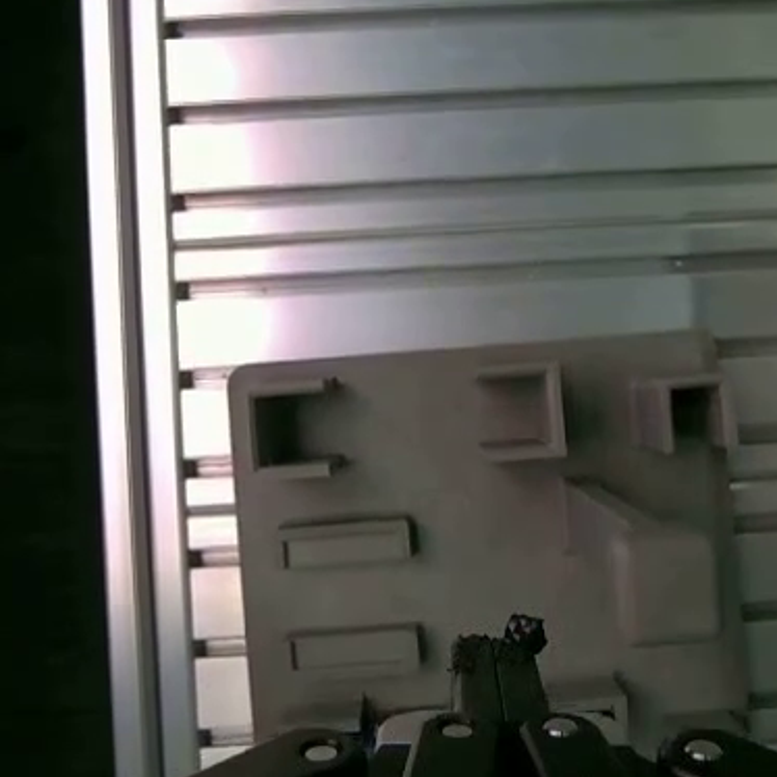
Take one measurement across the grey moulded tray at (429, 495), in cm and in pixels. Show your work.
Actual size ≈ 21.6 cm
Edge pixels: (241, 569), (730, 534)
Size in the image = sqrt((730 - 241)^2 + (569 - 534)^2) = 490 px
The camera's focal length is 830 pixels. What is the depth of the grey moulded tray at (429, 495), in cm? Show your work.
Distance from the camera = focal length * actual size / size in the image = 830 * 21.6 / 490 = 36.6 cm
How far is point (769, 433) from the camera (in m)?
0.374
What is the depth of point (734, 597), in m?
0.365
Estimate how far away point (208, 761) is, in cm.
36.1
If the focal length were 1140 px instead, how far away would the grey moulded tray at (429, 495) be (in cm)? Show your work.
Distance from the camera = focal length * actual size / size in the image = 1140 * 21.6 / 490 = 50.3 cm
